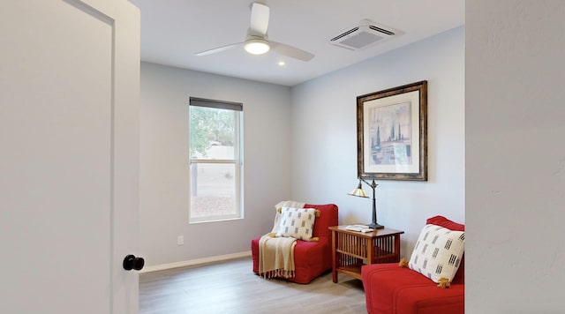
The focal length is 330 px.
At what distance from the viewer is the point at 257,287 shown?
345cm

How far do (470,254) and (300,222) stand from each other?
3.15 meters

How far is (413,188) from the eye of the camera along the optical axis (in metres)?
3.41

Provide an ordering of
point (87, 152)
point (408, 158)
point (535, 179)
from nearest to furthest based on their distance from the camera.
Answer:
point (535, 179)
point (87, 152)
point (408, 158)

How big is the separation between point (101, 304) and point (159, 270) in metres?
3.13

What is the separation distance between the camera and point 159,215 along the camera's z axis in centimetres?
409

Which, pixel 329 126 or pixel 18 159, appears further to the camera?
pixel 329 126

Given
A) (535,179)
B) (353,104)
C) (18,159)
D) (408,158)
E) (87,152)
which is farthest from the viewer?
(353,104)

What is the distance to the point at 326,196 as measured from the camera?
179 inches

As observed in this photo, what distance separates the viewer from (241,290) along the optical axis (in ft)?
11.1

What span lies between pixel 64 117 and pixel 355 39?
8.87ft

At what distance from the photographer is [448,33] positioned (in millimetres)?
3080

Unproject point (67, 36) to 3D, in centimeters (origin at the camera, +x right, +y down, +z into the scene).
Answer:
(-69, -39, 107)

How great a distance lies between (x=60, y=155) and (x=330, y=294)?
285cm

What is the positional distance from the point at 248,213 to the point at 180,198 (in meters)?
1.01

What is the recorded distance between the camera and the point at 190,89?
4352 millimetres

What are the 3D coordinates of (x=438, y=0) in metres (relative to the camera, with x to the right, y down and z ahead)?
(1.17, -1.17, 2.49)

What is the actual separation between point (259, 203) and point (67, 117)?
3.92 m

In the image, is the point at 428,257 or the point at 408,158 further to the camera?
the point at 408,158

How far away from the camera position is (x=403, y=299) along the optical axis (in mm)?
2203

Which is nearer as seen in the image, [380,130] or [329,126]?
[380,130]

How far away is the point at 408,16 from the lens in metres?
2.77

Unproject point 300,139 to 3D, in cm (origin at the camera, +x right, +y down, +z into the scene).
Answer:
(27, -26, 502)
